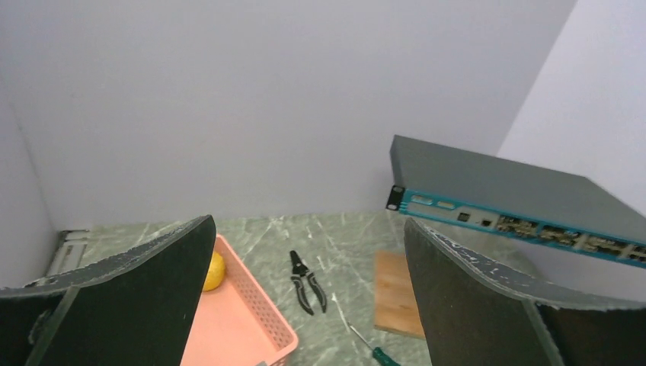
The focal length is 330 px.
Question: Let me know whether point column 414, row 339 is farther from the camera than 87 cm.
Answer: nope

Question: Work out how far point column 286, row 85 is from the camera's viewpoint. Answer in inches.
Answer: 27.7 in

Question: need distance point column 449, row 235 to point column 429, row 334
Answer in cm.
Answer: 91.4 cm

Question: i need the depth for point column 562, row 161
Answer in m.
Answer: 0.837 m

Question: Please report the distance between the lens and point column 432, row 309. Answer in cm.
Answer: 11.1 cm

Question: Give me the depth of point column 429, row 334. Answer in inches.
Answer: 4.5 in

